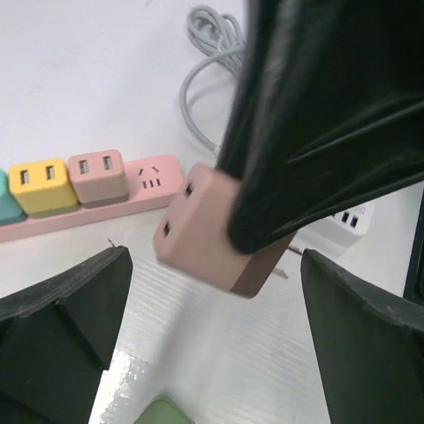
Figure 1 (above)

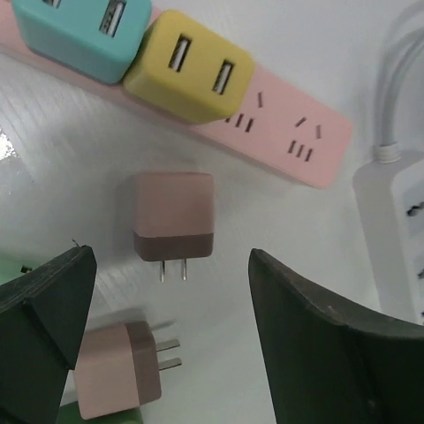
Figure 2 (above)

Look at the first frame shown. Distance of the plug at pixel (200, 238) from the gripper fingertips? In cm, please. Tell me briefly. That's about 3.1 centimeters.
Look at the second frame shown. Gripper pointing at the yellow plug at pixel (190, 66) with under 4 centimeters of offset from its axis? No.
